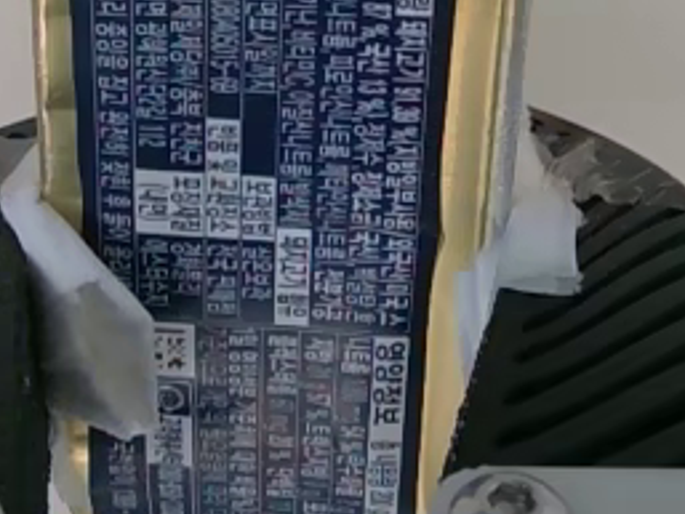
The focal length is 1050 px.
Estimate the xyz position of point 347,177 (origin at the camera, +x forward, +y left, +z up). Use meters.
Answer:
(0.099, -0.001, 0.008)

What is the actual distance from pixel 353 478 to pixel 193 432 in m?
0.017

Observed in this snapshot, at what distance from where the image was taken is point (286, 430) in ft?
0.363

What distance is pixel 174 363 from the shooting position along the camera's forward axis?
0.108m

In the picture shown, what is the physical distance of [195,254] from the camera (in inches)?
4.05

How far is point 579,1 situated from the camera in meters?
0.241

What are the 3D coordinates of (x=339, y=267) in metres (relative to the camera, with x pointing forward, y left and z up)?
(0.102, 0.000, -0.001)

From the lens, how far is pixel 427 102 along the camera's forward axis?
0.095m

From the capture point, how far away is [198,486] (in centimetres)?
11.4

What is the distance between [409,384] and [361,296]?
0.011m

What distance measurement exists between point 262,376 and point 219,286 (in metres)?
0.011

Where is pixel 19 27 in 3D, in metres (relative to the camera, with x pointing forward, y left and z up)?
(0.229, 0.072, 0.051)

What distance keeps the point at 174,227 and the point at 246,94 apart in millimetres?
15

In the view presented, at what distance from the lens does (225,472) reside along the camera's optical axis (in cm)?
11.3

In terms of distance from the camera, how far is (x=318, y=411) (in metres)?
0.109

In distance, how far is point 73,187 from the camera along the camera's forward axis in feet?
0.331
